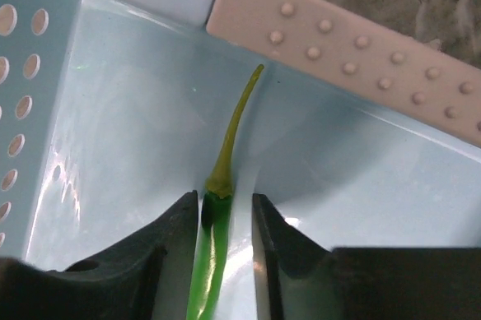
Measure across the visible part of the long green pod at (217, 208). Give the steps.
Real span: about 1.2 cm
Edges: (202, 206), (230, 211)
Span in the image = sqrt((230 - 202)^2 + (211 - 206)^2) = 28 px
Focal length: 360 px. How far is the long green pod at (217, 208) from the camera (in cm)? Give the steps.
Depth = focal length * real span / span in the image = 360 * 1.2 / 28 = 15.4 cm
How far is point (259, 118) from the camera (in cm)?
14.2
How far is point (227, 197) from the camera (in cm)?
15.1
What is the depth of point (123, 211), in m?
0.16
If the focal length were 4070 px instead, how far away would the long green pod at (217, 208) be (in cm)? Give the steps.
Depth = focal length * real span / span in the image = 4070 * 1.2 / 28 = 174.4 cm
